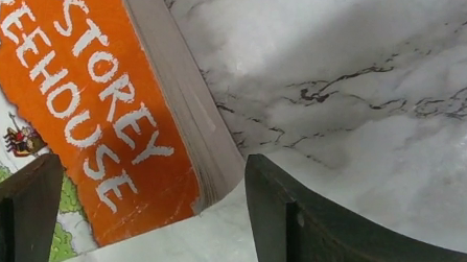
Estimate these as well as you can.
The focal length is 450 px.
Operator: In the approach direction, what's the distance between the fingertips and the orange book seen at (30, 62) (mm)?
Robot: Projected onto the approach axis, the distance from the fingertips to the orange book seen at (30, 62) comes to 42 mm.
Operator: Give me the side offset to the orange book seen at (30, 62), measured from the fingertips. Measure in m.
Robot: The off-center distance of the orange book seen at (30, 62) from the gripper centerline is 0.046 m to the left.
